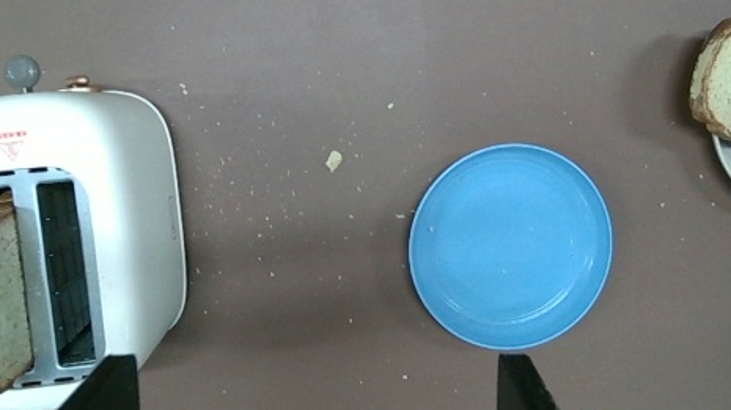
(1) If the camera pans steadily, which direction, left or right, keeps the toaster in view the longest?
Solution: left
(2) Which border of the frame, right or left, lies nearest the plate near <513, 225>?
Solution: right
